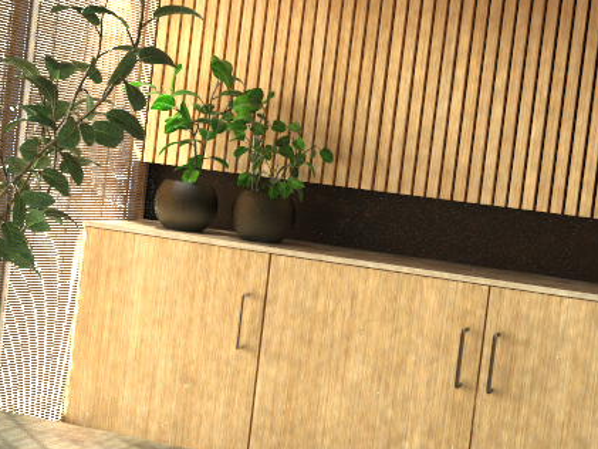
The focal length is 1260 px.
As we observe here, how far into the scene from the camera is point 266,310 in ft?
22.8

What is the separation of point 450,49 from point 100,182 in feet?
7.20

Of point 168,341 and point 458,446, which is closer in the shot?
point 458,446

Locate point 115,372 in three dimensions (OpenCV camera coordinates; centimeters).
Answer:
(-105, 86, 729)

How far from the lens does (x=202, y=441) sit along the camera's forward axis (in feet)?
23.3

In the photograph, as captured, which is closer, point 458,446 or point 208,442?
point 458,446

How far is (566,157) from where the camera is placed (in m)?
6.96

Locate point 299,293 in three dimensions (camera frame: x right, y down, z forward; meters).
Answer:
(0.00, 0.38, 6.89)

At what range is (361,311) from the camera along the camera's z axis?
6.76 m

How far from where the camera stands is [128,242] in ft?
23.8

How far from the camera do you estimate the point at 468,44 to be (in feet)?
23.5

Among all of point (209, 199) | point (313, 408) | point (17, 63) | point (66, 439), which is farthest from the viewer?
point (209, 199)

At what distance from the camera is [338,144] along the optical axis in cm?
747

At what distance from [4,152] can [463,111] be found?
264 centimetres

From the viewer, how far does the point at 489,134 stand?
712 cm

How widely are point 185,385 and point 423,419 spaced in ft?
4.59

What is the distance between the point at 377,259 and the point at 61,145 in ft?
8.22

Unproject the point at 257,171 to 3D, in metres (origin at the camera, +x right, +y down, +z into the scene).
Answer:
(-0.25, -0.32, 7.63)

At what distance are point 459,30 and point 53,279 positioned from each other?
2712 mm

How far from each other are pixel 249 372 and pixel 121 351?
0.80 m

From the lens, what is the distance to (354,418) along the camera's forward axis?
6.78 meters

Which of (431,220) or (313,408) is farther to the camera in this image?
(431,220)

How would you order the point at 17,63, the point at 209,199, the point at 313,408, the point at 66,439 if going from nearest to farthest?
the point at 66,439, the point at 17,63, the point at 313,408, the point at 209,199
